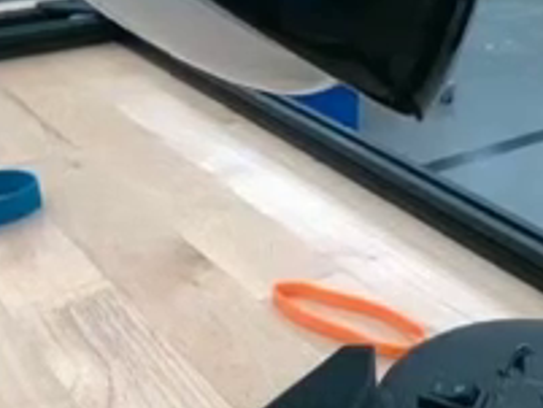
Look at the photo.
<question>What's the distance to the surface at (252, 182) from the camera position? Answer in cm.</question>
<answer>51.0 centimeters</answer>
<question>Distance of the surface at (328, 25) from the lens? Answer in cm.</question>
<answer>16.2 centimeters</answer>
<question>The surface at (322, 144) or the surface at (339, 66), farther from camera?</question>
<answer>the surface at (322, 144)</answer>
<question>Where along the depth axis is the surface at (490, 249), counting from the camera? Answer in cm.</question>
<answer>42.7 centimeters</answer>
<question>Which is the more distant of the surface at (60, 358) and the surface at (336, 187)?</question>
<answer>the surface at (336, 187)</answer>
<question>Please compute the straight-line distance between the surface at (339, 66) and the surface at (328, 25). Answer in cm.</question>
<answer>0.8 centimeters</answer>
